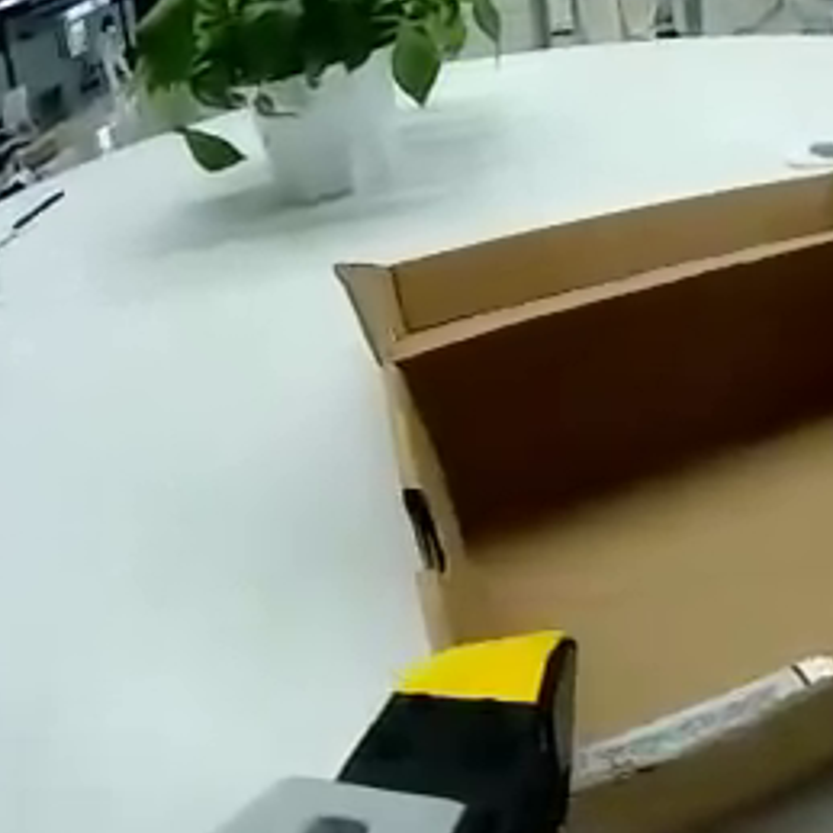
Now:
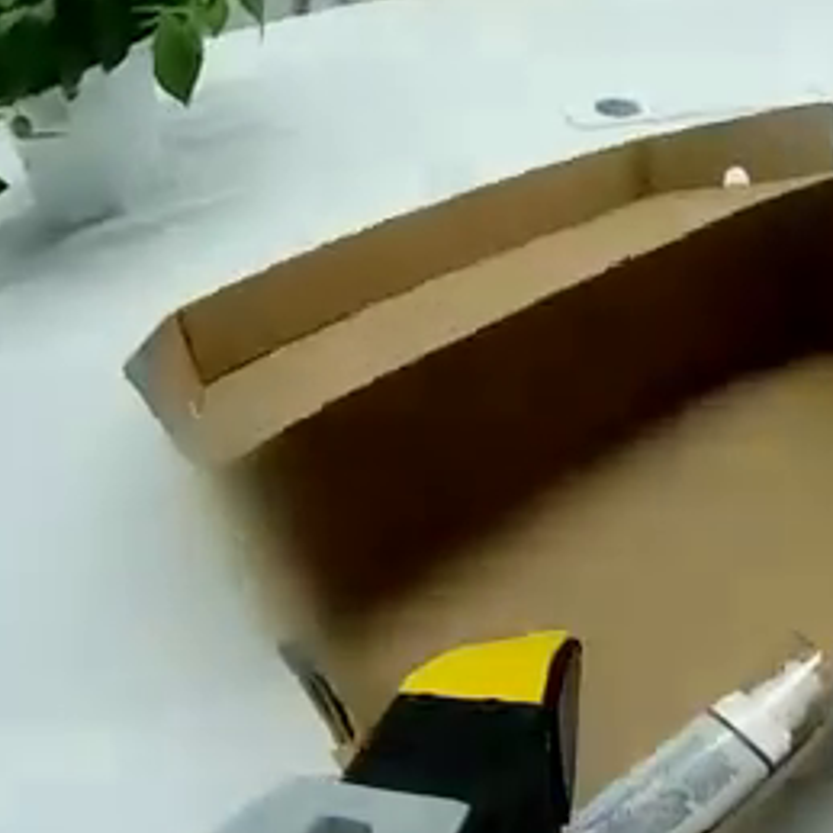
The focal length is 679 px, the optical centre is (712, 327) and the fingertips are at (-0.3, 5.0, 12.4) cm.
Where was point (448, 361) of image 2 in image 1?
[608, 315]
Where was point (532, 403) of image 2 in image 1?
[696, 371]
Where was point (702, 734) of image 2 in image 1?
[775, 688]
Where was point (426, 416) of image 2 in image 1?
[588, 366]
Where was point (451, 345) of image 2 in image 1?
[610, 300]
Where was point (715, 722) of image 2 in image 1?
[795, 677]
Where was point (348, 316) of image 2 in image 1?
[550, 294]
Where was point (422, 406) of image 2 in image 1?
[583, 355]
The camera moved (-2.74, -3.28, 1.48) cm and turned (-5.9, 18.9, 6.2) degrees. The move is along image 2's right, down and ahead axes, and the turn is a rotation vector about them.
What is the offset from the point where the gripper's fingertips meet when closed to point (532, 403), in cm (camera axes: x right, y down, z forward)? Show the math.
Same point in image 1: (696, 371)
Lens distortion: small
With the camera's turn undone = (696, 371) rotated by (5.9, -18.9, -6.2) degrees = (463, 315)
Parallax in y = 315 - 403 = -88 px
Pixels from centre = 315 - 327 = -12 px
Depth = (focal length * move down - pixels from centre * move ahead) / parallax = (679 * (-3.28) - (-12) * 1.48) / (-88) = (-2227.12 - (-17.76)) / (-88) = -2209.36 / (-88) = 25.1 cm
Right of the camera ~ -6.9 cm
Down from the camera ~ 2.9 cm
Offset = (right, down, depth) - fingertips = (-6.9, 2.9, 25.1) - (-0.3, 5.0, 12.4) = (-6.6, -2.1, 12.7) cm
Between the fingers? no
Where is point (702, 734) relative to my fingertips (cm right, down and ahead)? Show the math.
Same point in image 1: (775, 688)
Lens distortion: too large to triangulate
Estimated depth ~ 17.4 cm
Right of the camera ~ -0.3 cm
Down from the camera ~ 12.0 cm
Offset = (right, down, depth) - fingertips = (-0.3, 12.0, 17.4) - (-0.3, 5.0, 12.4) = (0.0, 7.0, 5.0) cm
Between the fingers? no
